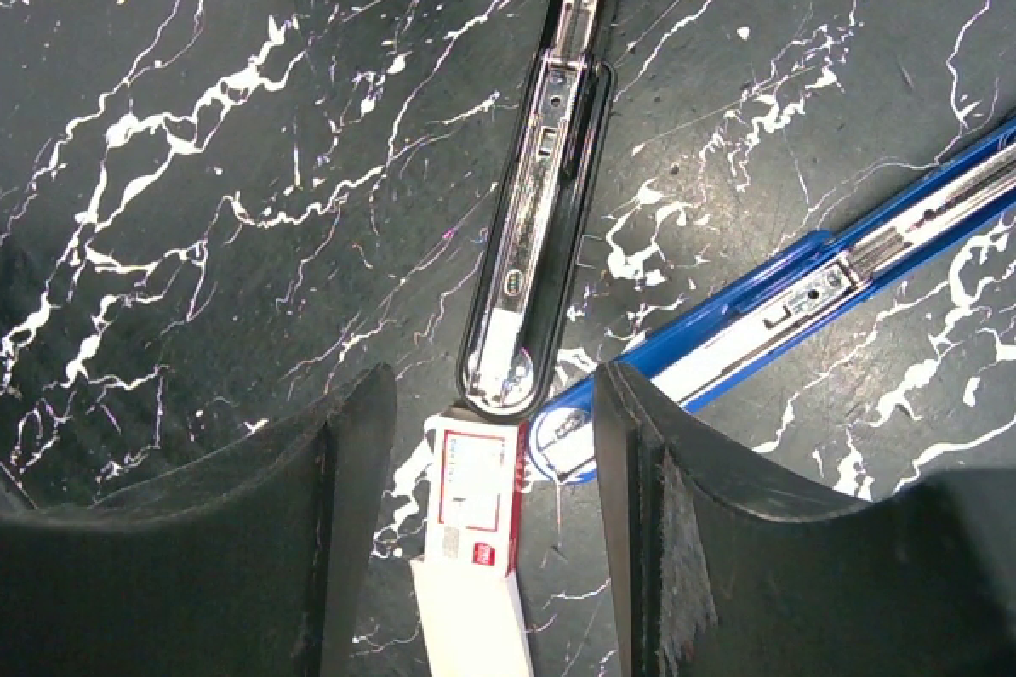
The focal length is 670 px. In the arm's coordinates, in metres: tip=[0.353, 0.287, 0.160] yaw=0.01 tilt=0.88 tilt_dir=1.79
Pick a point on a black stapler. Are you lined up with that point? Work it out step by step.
Black stapler: pixel (538, 250)
Where the gripper would land, going straight down: (582, 330)
Gap right in the picture ≈ -0.013 m
Gap up in the picture ≈ 0.033 m
Picture right, in the arm's axes = (cos(yaw), sin(yaw)) = (cos(0.01), sin(0.01)) = (1.000, 0.010)
Picture up, in the arm's axes = (-sin(yaw), cos(yaw)) = (-0.010, 1.000)
Move = gap right * picture right + gap up * picture up = -0.013 * (1.000, 0.010) + 0.033 * (-0.010, 1.000) = (-0.013, 0.033) m
New position = tip + move = (0.353, 0.287) + (-0.013, 0.033) = (0.340, 0.320) m
Distance to move = sqrt((-0.013)^2 + 0.033^2) = 0.035 m
Lined up (within 0.02 m)? 0.035 >= 0.02, so no
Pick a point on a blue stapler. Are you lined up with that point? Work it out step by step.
Blue stapler: pixel (802, 301)
Where the gripper would land, going straight down: (582, 330)
Gap right in the picture ≈ 0.085 m
Gap up in the picture ≈ 0.013 m
Picture right, in the arm's axes = (cos(yaw), sin(yaw)) = (cos(0.01), sin(0.01)) = (1.000, 0.010)
Picture up, in the arm's axes = (-sin(yaw), cos(yaw)) = (-0.010, 1.000)
Move = gap right * picture right + gap up * picture up = 0.085 * (1.000, 0.010) + 0.013 * (-0.010, 1.000) = (0.085, 0.014) m
New position = tip + move = (0.353, 0.287) + (0.085, 0.014) = (0.438, 0.301) m
Distance to move = sqrt(0.085^2 + 0.014^2) = 0.086 m
Lined up (within 0.02 m)? 0.086 >= 0.02, so no
